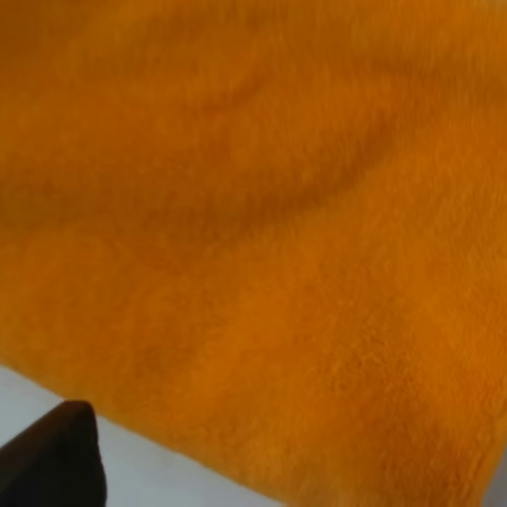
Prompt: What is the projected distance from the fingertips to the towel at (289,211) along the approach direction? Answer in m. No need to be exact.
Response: 0.08

